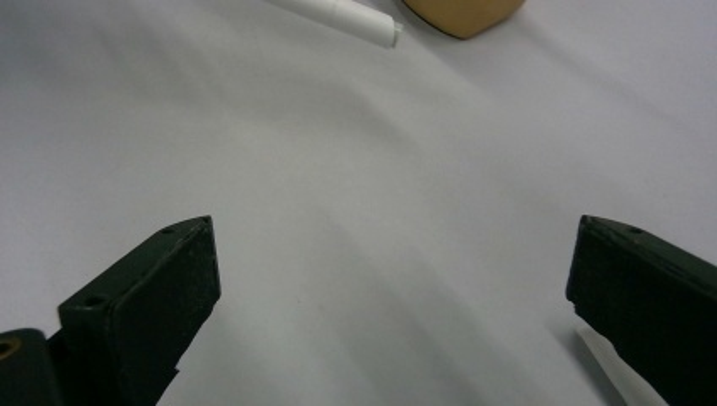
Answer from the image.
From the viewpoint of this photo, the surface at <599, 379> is 0.13 m away.
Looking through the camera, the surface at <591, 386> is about 0.13 m away.
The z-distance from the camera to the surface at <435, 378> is 0.13 m.
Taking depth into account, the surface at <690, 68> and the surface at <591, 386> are 0.20 m apart.
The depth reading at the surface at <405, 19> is 0.22 m.
